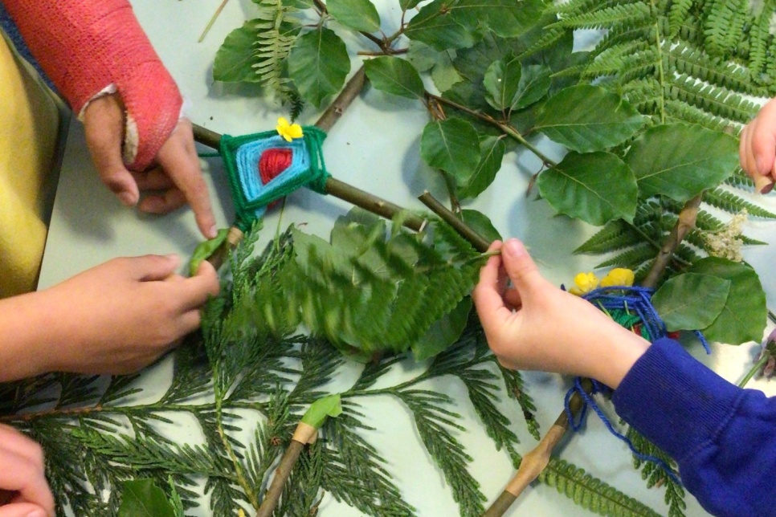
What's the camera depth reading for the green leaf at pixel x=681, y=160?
19.8 inches
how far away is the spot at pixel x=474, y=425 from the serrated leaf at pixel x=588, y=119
8.3 inches
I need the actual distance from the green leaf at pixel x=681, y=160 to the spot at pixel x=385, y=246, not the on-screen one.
7.8 inches
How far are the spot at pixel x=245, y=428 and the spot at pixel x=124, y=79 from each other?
9.4 inches
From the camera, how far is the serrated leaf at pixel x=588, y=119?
20.2 inches
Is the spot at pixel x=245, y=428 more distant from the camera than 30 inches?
No
